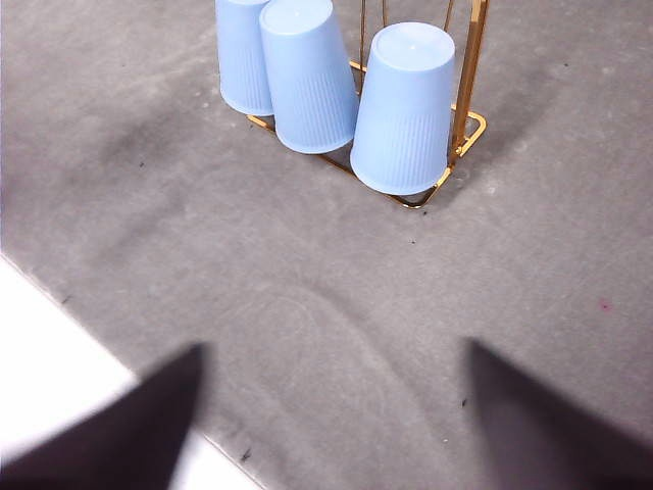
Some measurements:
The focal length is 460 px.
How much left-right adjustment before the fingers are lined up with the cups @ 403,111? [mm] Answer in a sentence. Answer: The off-center distance of the cups @ 403,111 from the gripper centerline is 47 mm to the right.
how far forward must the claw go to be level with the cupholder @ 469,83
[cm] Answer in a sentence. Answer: The along-axis distance from the fingertips to the cupholder @ 469,83 works out to 27.7 cm.
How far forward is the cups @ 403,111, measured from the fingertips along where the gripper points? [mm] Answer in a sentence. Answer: Only counting the approach direction, the cups @ 403,111 is forward of the fingertip plane by 225 mm.
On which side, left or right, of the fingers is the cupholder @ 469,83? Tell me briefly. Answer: The cupholder @ 469,83 is positioned to the gripper's right.
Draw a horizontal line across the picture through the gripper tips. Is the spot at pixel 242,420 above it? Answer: No.
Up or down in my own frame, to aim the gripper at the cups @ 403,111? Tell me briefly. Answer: The gripper should go up.
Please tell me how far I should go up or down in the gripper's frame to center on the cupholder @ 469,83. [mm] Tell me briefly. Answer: Move the gripper 58 mm up.
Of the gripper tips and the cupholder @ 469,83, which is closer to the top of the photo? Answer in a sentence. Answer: The cupholder @ 469,83 is closer to the top edge than the gripper tips.
